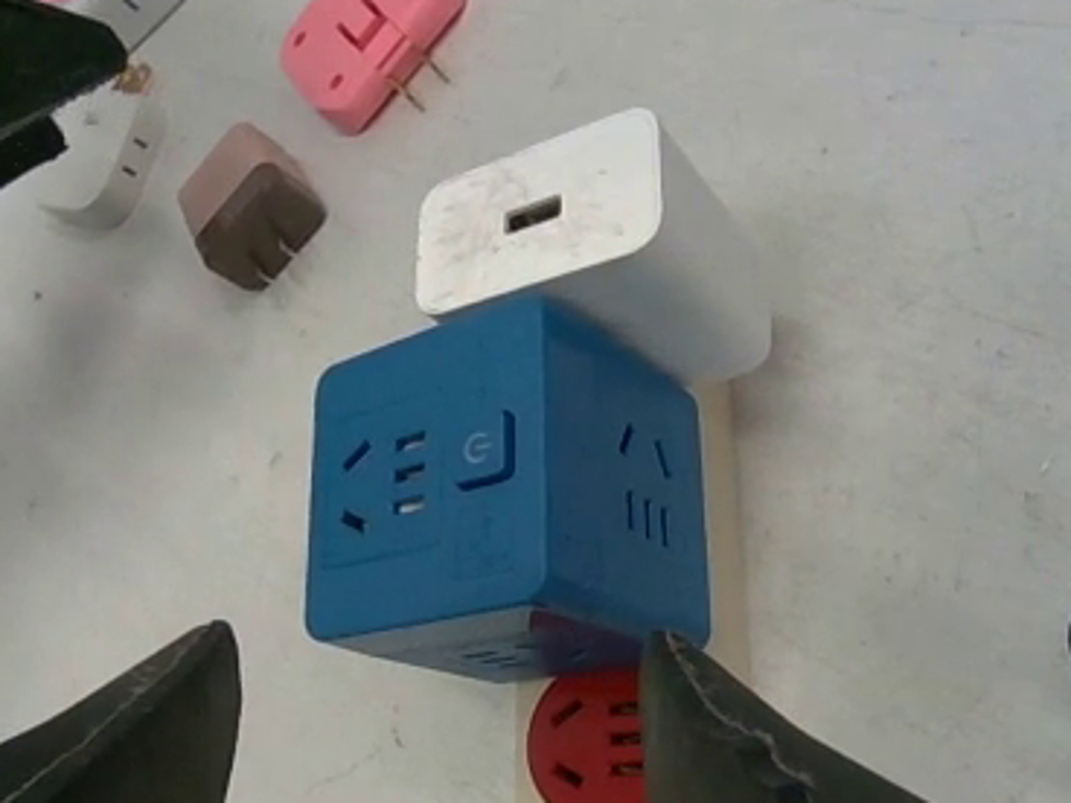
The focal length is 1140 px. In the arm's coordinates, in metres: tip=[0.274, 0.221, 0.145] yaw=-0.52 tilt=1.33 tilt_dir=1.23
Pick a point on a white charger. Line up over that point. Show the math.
White charger: pixel (603, 222)
Spot straight below the gripper: (808, 793)
Offset right in the picture: about 0.006 m, ignoring height (the point only appears left of the landing spot because of the viewpoint)
Offset up in the picture: about 0.090 m
Picture right, in the arm's axes = (cos(yaw), sin(yaw)) = (cos(-0.52), sin(-0.52)) = (0.868, -0.497)
Picture up, in the arm's axes = (-sin(yaw), cos(yaw)) = (0.497, 0.868)
Move = offset right * picture right + offset up * picture up = 0.006 * (0.868, -0.497) + 0.090 * (0.497, 0.868) = (0.050, 0.075) m
Target = tip + move = (0.274, 0.221) + (0.050, 0.075) = (0.324, 0.296) m
Length of the move = sqrt(0.050^2 + 0.075^2) = 0.090 m
Lined up before the move (within 0.02 m)? 0.090 >= 0.02, so no
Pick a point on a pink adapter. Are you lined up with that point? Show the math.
Pink adapter: pixel (388, 4)
Spot straight below the gripper: (808, 793)
Offset right in the picture: about -0.108 m
Offset up in the picture: about 0.270 m
Picture right, in the arm's axes = (cos(yaw), sin(yaw)) = (cos(-0.52), sin(-0.52)) = (0.868, -0.497)
Picture up, in the arm's axes = (-sin(yaw), cos(yaw)) = (0.497, 0.868)
Move = offset right * picture right + offset up * picture up = -0.108 * (0.868, -0.497) + 0.270 * (0.497, 0.868) = (0.040, 0.288) m
Target = tip + move = (0.274, 0.221) + (0.040, 0.288) = (0.314, 0.509) m
Length of the move = sqrt(0.040^2 + 0.288^2) = 0.291 m
Lined up (within 0.02 m)? 0.291 >= 0.02, so no
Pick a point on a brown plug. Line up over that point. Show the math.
Brown plug: pixel (254, 208)
Spot straight below the gripper: (808, 793)
Offset right in the picture: about -0.160 m
Offset up in the picture: about 0.206 m
Picture right, in the arm's axes = (cos(yaw), sin(yaw)) = (cos(-0.52), sin(-0.52)) = (0.868, -0.497)
Picture up, in the arm's axes = (-sin(yaw), cos(yaw)) = (0.497, 0.868)
Move = offset right * picture right + offset up * picture up = -0.160 * (0.868, -0.497) + 0.206 * (0.497, 0.868) = (-0.036, 0.258) m
Target = tip + move = (0.274, 0.221) + (-0.036, 0.258) = (0.238, 0.479) m
Length of the move = sqrt((-0.036)^2 + 0.258^2) = 0.260 m
Lined up before the move (within 0.02 m)? 0.260 >= 0.02, so no
